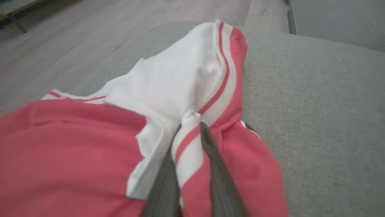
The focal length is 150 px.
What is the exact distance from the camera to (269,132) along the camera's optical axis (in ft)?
0.37

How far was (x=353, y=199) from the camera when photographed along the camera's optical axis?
0.279ft

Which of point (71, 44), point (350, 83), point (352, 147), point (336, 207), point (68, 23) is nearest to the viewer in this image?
point (336, 207)

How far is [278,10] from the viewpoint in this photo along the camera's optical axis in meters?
1.12

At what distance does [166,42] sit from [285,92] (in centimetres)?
16.7

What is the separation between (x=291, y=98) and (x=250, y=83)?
0.04 metres

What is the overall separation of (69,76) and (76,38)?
1.177 feet

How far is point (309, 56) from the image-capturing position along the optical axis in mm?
173

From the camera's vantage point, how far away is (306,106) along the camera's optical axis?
0.13m

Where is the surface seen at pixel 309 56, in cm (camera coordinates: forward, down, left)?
(17.4, -7.2, -14.3)

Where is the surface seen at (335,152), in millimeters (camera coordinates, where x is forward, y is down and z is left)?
(102, 27, -104)

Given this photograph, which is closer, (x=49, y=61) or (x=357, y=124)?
(x=357, y=124)

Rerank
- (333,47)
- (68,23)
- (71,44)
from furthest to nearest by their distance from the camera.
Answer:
(68,23) → (71,44) → (333,47)

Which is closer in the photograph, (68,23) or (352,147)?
(352,147)

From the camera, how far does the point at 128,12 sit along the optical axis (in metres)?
1.07

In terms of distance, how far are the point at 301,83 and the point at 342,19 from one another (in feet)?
1.53

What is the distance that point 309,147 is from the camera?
10.6 cm

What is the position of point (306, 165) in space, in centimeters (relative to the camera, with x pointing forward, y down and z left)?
(9.8, 3.5, -7.8)

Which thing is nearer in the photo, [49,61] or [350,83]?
[350,83]

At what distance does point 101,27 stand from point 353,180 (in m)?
1.30

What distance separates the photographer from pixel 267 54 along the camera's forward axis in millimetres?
175

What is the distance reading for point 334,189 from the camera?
8.9 centimetres

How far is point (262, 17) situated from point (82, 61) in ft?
4.00
